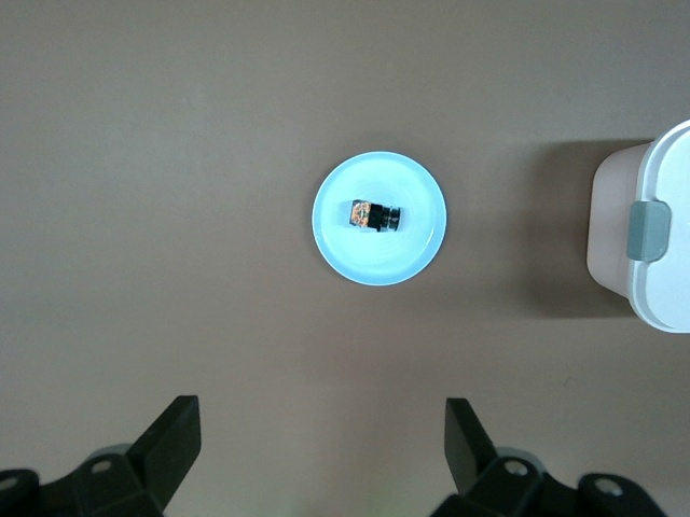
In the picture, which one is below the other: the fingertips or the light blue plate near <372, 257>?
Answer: The fingertips appear below the light blue plate near <372, 257> in the picture.
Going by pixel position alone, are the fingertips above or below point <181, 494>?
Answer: The fingertips appear above point <181, 494> in the camera image.
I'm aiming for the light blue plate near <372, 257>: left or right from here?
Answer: Right for the light blue plate near <372, 257>.
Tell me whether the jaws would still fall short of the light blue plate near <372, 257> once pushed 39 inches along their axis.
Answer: no
